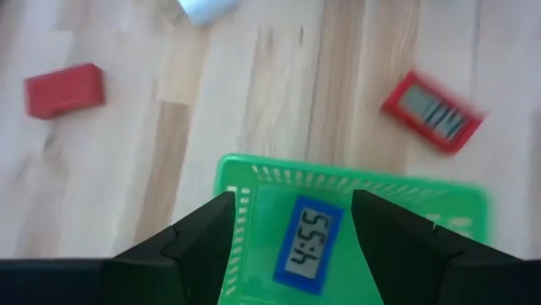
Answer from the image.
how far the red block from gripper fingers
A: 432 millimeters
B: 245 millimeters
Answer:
B
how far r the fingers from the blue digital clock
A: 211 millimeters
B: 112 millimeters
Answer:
B
